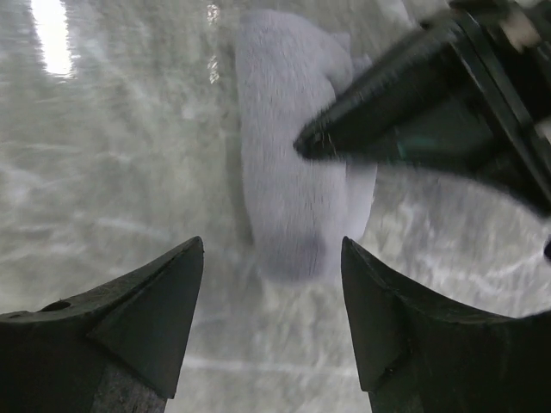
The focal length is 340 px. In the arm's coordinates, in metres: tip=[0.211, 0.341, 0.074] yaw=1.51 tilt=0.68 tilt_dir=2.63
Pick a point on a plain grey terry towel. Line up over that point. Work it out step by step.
Plain grey terry towel: at (294, 66)
Where the gripper would land: (255, 227)
Error right in the picture ≈ 0.019 m
Error up in the picture ≈ 0.078 m
Picture right, in the arm's axes = (cos(yaw), sin(yaw)) = (cos(1.51), sin(1.51)) = (0.061, 0.998)
Picture up, in the arm's axes = (-sin(yaw), cos(yaw)) = (-0.998, 0.061)
Move = error right × picture right + error up × picture up = 0.019 × (0.061, 0.998) + 0.078 × (-0.998, 0.061) = (-0.077, 0.024) m
Target = tip + move = (0.211, 0.341) + (-0.077, 0.024) = (0.134, 0.365) m
Distance to move = √((-0.077)² + 0.024²) = 0.081 m
Already lined up (within 0.02 m)? 0.081 ≥ 0.02, so no
